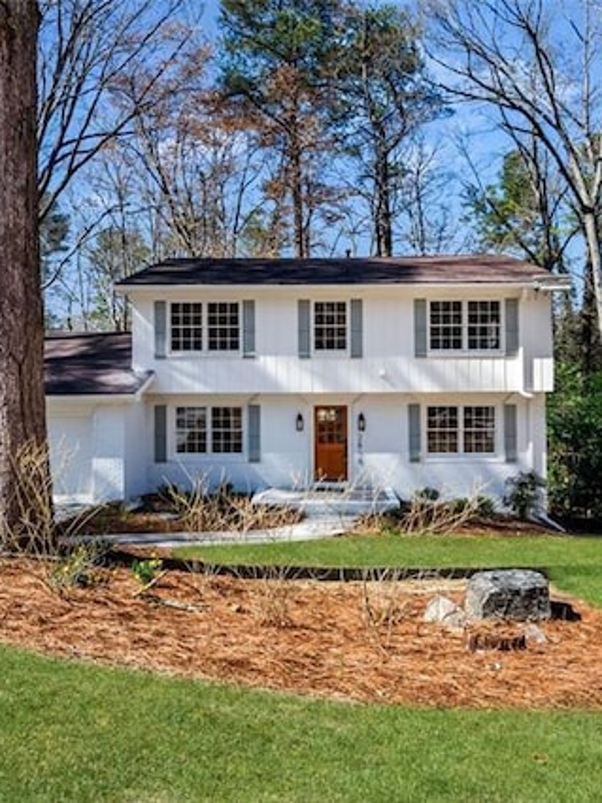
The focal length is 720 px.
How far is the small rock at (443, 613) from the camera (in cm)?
641.2
